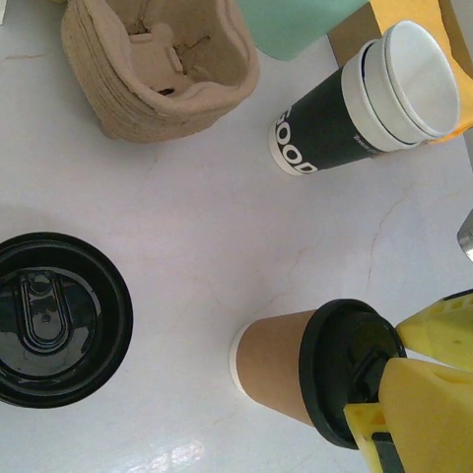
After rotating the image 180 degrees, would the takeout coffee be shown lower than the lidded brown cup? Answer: yes
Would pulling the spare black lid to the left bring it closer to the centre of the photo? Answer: no
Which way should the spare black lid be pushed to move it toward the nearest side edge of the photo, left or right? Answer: left
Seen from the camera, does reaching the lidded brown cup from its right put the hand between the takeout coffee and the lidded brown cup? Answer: yes
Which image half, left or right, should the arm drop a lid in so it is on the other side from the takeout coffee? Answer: left
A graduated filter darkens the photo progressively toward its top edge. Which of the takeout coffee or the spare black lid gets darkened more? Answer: the takeout coffee
